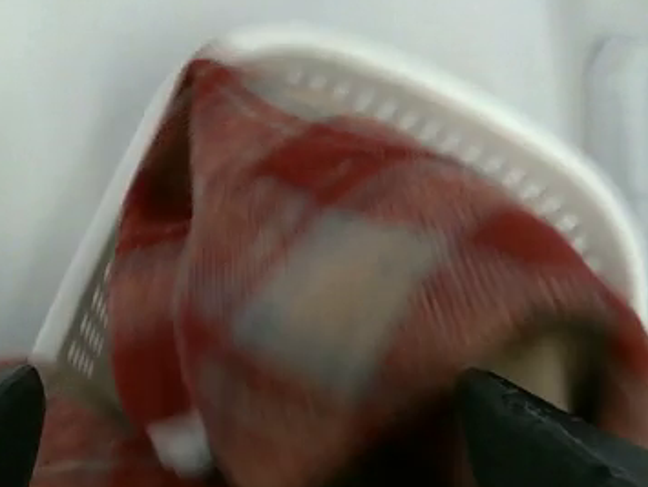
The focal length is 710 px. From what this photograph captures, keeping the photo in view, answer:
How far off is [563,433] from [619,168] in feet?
1.219

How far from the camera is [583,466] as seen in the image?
9.7 cm

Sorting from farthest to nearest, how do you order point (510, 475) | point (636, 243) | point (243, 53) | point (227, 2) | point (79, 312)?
point (227, 2), point (636, 243), point (243, 53), point (79, 312), point (510, 475)

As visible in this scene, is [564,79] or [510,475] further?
[564,79]

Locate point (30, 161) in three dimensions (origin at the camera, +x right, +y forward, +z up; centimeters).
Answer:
(-14.5, 34.3, 4.0)

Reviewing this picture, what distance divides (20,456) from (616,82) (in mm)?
426

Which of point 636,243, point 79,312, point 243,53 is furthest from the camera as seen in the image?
point 636,243

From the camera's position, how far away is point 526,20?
467 millimetres

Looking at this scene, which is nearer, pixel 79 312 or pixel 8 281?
pixel 79 312

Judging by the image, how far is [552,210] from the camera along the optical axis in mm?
346

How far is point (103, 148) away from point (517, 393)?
0.921 ft

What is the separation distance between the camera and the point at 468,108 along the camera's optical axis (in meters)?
0.330

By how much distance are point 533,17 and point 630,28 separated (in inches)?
2.87

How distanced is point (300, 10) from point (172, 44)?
0.079 meters

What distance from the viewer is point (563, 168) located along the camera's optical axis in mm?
339

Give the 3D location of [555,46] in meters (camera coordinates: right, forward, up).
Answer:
(0.144, 0.469, 0.122)

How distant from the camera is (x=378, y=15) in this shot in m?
0.432

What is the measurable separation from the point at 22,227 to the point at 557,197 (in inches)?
10.02

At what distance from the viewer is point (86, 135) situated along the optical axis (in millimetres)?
356

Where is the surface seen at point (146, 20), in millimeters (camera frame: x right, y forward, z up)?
(-95, 383, 119)

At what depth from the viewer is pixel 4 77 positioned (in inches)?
13.79

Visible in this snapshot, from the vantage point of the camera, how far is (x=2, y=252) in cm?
32.9
